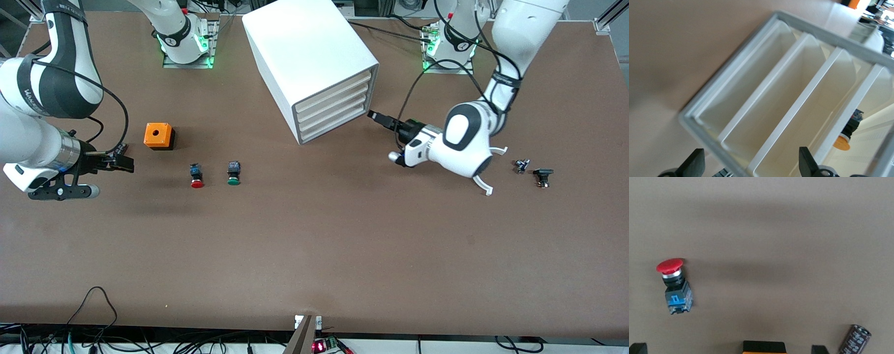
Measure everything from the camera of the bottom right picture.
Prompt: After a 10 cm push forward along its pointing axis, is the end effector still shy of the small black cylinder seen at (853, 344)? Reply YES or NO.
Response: YES

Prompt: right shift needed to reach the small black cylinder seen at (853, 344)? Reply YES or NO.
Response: YES

